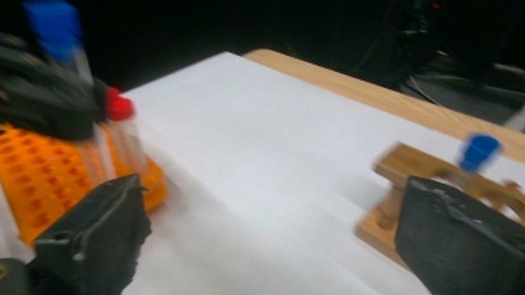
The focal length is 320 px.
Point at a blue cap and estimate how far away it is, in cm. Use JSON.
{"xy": [484, 146], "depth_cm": 17.7}
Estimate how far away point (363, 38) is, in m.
1.416
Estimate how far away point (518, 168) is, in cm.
33.0
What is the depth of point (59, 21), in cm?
13.4
